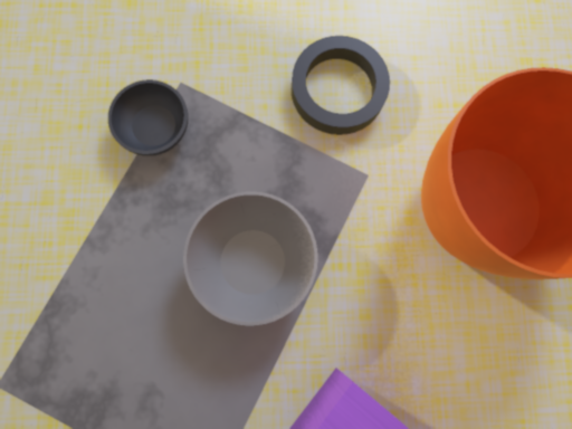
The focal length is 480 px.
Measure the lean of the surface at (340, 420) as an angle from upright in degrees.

about 90°

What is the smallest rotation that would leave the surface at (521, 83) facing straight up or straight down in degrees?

about 88°

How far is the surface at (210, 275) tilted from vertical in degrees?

about 36°

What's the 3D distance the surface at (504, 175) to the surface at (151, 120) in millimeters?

about 386 mm

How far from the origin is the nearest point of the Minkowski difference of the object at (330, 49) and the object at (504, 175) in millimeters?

about 73 mm

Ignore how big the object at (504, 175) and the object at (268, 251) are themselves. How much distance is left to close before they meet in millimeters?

about 108 mm

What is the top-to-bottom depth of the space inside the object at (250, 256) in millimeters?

about 50 mm

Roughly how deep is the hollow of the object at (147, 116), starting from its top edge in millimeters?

about 25 mm

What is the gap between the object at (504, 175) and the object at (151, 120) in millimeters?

about 242 mm

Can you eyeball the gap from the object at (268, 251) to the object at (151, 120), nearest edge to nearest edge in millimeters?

about 83 mm

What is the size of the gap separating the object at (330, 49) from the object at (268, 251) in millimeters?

about 103 mm

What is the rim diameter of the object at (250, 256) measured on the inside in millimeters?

about 118 mm

